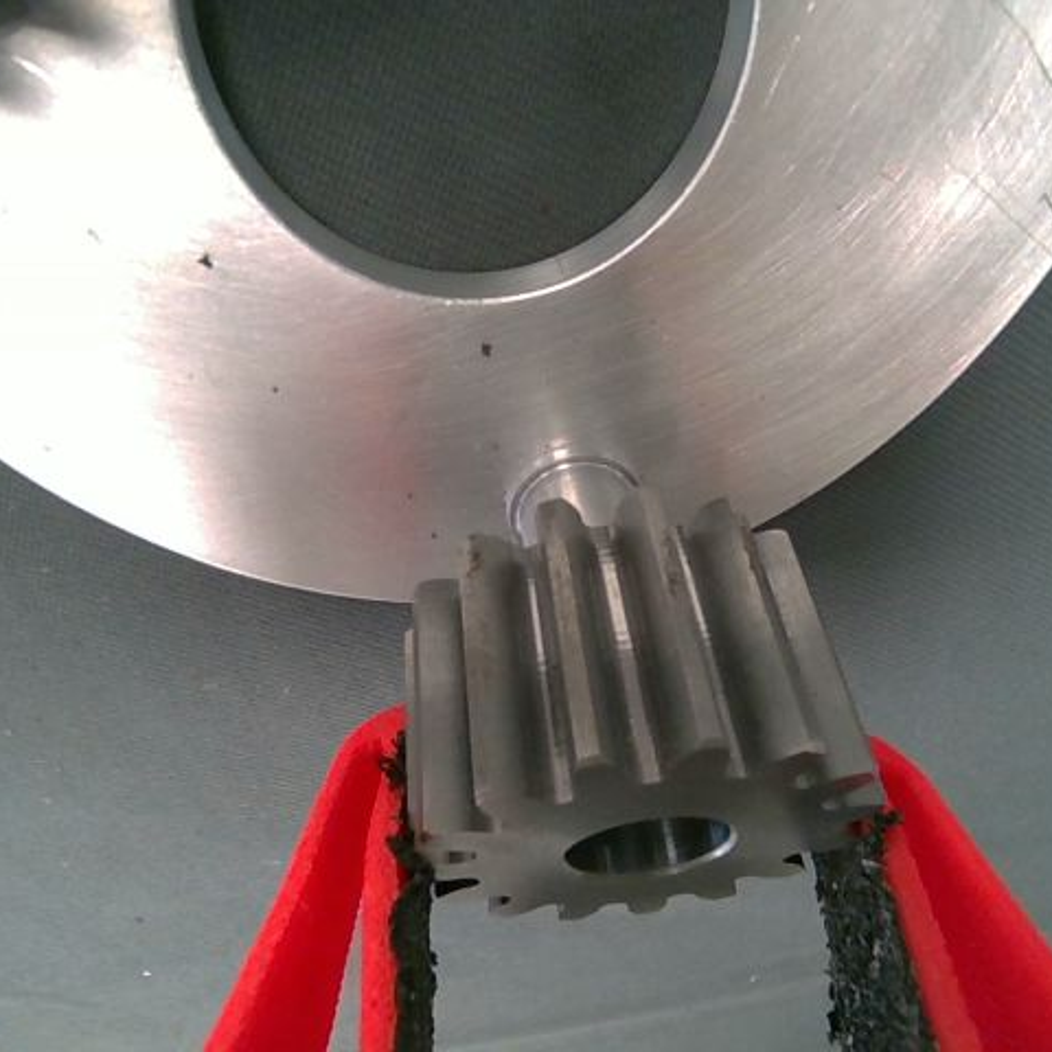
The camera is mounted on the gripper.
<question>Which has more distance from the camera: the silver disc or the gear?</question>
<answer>From the camera's viewpoint, the farther of the gear and the silver disc is the silver disc.</answer>
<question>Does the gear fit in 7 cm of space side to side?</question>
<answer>yep</answer>
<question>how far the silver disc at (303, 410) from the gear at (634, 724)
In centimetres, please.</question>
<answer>The 3D distance between the silver disc at (303, 410) and the gear at (634, 724) comes to 5.1 cm.</answer>
